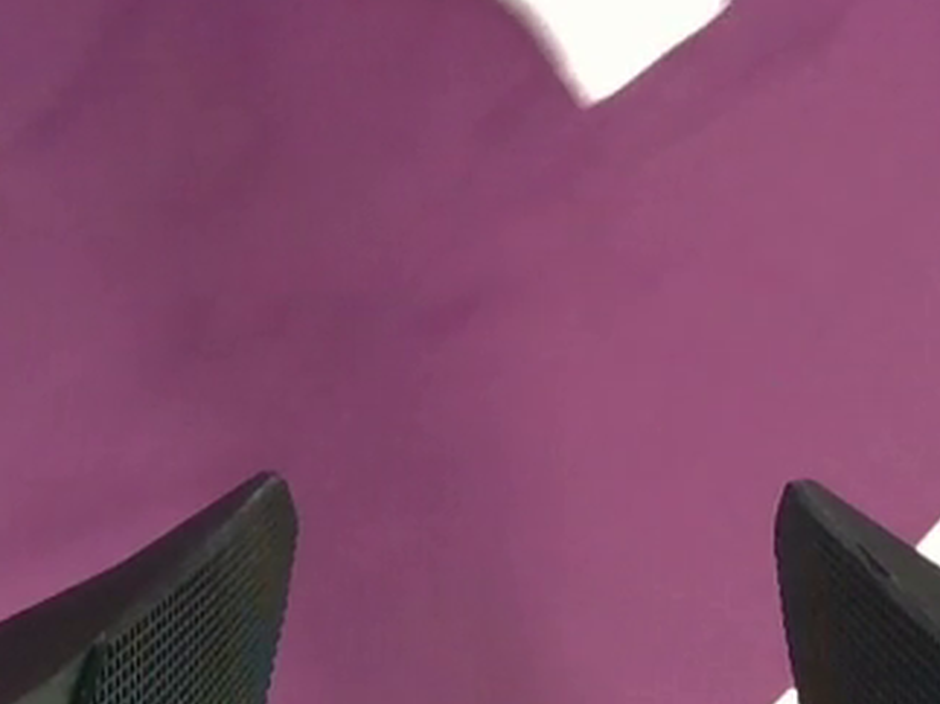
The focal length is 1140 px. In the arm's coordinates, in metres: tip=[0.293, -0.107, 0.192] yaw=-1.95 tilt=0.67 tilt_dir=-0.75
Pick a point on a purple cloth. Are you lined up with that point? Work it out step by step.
Purple cloth: pixel (71, 167)
Going straight down, the gripper lands at: (363, 273)
Gap right in the image ≈ -0.073 m
Gap up in the image ≈ 0.031 m
Image right, in the arm's axes = (cos(yaw), sin(yaw)) = (cos(-1.95), sin(-1.95)) = (-0.370, -0.929)
Image up, in the arm's axes = (-sin(yaw), cos(yaw)) = (0.929, -0.370)
Move = gap right * image right + gap up * image up = -0.073 * (-0.370, -0.929) + 0.031 * (0.929, -0.370) = (0.056, 0.056) m
New position = tip + move = (0.293, -0.107) + (0.056, 0.056) = (0.349, -0.051) m
Length of the move = sqrt(0.056^2 + 0.056^2) = 0.079 m
Lined up (within 0.02 m)? 0.079 >= 0.02, so no
